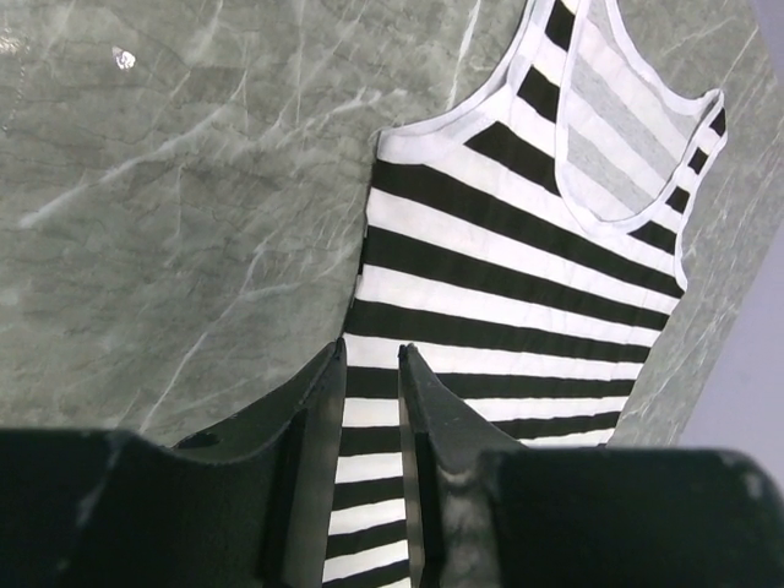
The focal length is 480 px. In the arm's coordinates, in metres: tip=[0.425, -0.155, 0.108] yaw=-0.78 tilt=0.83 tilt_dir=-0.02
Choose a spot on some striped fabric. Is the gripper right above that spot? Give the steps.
Striped fabric: pixel (529, 208)
Going straight down, the gripper lands at: (252, 281)
Gap right in the picture ≈ 0.190 m
Gap up in the picture ≈ 0.015 m
Picture right, in the arm's axes = (cos(yaw), sin(yaw)) = (cos(-0.78), sin(-0.78)) = (0.711, -0.703)
Picture up, in the arm's axes = (-sin(yaw), cos(yaw)) = (0.703, 0.711)
Move = gap right * picture right + gap up * picture up = 0.190 * (0.711, -0.703) + 0.015 * (0.703, 0.711) = (0.146, -0.123) m
Target = tip + move = (0.425, -0.155) + (0.146, -0.123) = (0.571, -0.278) m
Distance to move = sqrt(0.146^2 + (-0.123)^2) = 0.191 m
Lined up (within 0.02 m)? 0.191 >= 0.02, so no
